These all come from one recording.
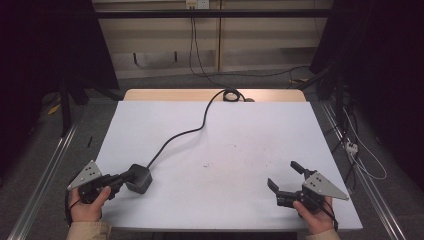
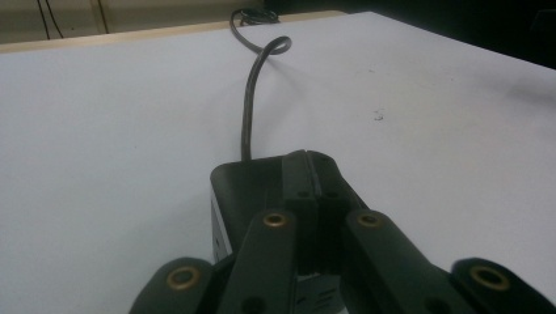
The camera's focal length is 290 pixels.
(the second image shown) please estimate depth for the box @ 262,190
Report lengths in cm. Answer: 10.7
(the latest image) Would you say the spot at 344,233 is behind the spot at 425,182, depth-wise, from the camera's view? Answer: nope
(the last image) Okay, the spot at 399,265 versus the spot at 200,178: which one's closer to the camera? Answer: spot at 399,265
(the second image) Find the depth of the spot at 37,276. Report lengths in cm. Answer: 14.3
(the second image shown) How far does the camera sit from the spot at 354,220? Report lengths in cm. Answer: 7.3
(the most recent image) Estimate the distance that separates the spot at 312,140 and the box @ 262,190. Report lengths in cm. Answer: 15.9
